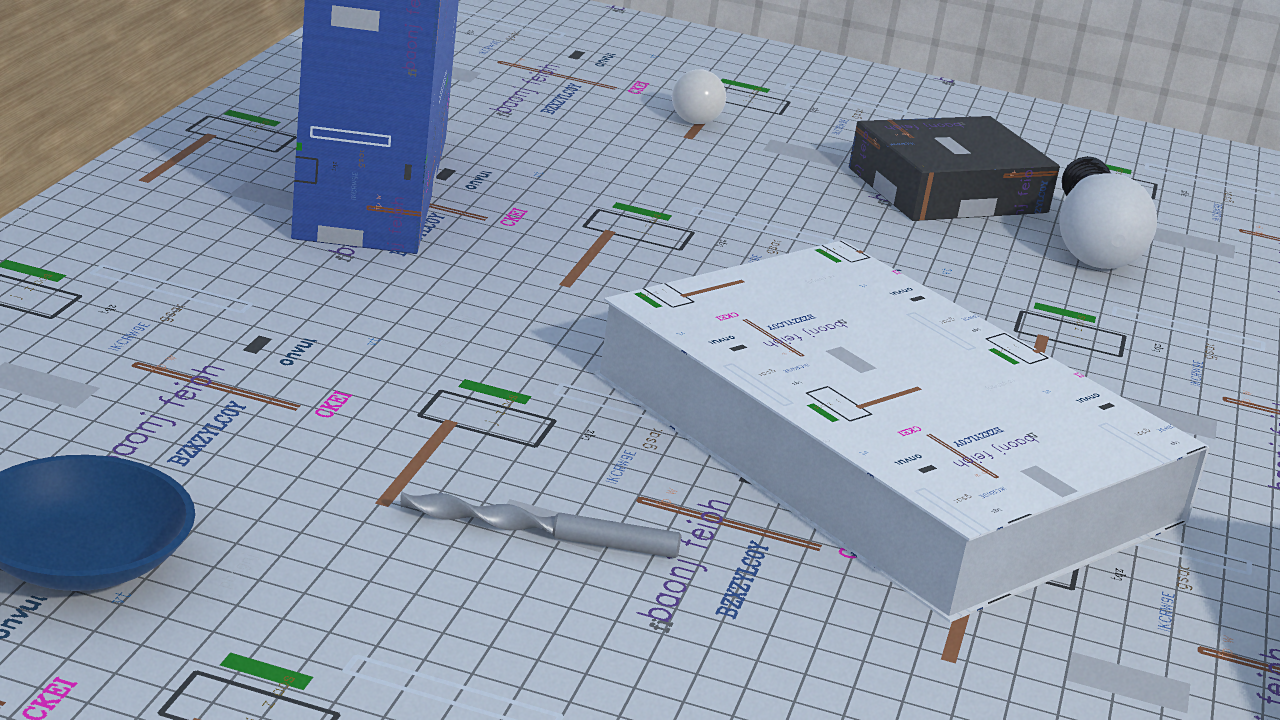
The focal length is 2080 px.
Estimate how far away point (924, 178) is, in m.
1.058
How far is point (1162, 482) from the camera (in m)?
0.805
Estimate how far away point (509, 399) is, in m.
0.847
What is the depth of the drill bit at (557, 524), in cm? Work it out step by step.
True span ≈ 10.2 cm
Edges: (400, 499), (679, 545)
Span in the image = √((679 - 400)² + (545 - 499)²) = 283 px
Distance = focal length × true span / span in the image = 2080 × 10.2 / 283 = 75.0 cm
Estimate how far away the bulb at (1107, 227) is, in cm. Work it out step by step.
True span ≈ 4.7 cm
Edges: (1105, 268), (1110, 173)
Span in the image = √((1110 - 1105)² + (268 - 173)²) = 95 px
Distance = focal length × true span / span in the image = 2080 × 4.7 / 95 = 102.9 cm
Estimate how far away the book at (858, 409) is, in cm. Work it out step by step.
True span ≈ 22.0 cm
Edges: (643, 288), (1113, 553)
Span in the image = √((1113 - 643)² + (553 - 288)²) = 540 px
Distance = focal length × true span / span in the image = 2080 × 22.0 / 540 = 84.7 cm
